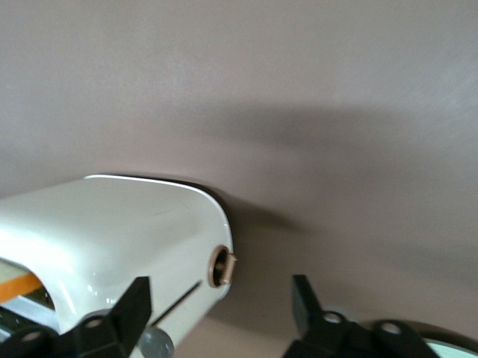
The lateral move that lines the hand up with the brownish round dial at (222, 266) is 9 mm left.
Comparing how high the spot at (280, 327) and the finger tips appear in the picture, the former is lower.
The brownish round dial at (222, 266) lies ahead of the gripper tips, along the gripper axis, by 112 mm.
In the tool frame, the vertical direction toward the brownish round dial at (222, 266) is down.
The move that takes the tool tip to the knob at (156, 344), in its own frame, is 42 mm left, 48 mm down and 11 mm forward.
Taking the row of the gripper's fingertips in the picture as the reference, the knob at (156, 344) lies below it.
